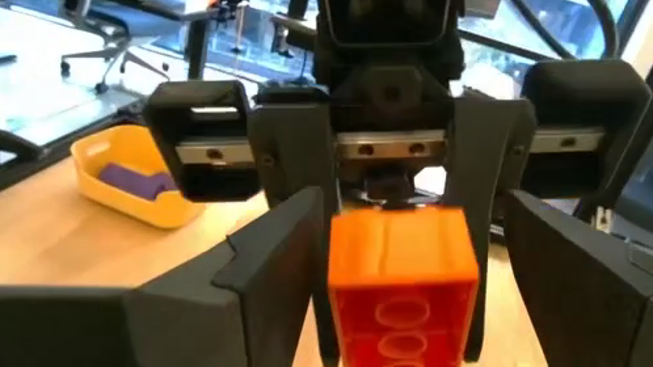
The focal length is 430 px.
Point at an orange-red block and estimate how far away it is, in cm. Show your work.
Position in the image: (403, 264)
Edges: (329, 287), (476, 287)
Size in the image = 476 - 329 = 147 px
True size ≈ 3.0 cm
Depth = focal length * true size / size in the image = 430 * 3.0 / 147 = 8.8 cm
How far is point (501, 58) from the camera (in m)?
3.444
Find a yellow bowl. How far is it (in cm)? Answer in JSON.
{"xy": [123, 146], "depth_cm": 54.6}
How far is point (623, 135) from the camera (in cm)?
18.2
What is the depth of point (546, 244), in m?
0.083
